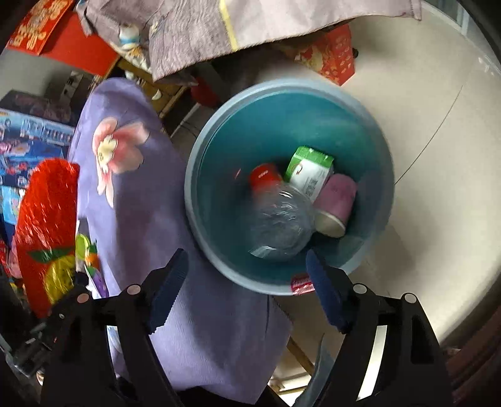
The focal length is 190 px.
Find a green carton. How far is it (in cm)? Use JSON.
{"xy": [309, 172], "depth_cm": 31.3}
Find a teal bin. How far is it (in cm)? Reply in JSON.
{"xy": [219, 250], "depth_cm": 21.4}
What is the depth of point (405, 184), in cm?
43.6
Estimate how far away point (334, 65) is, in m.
0.458
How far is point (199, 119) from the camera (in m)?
0.841
